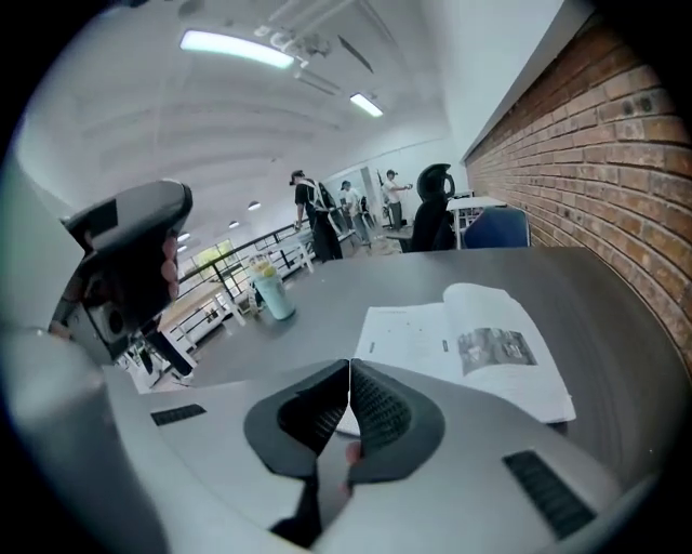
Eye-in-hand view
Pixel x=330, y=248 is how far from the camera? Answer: 108.4 inches.
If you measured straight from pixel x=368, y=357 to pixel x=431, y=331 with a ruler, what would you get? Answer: 5.2 inches.
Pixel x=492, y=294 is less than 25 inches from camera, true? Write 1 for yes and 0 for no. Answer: 1
